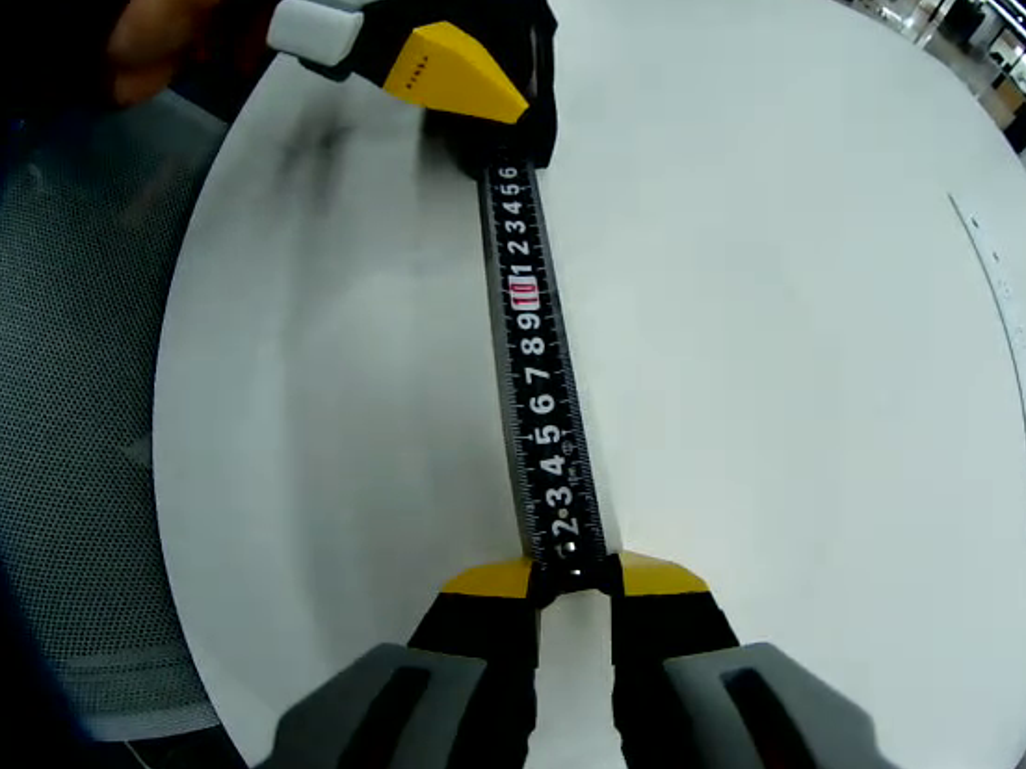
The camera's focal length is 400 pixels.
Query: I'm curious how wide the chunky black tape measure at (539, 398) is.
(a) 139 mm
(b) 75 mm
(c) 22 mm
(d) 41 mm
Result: c
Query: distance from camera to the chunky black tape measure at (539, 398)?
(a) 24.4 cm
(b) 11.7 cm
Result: b
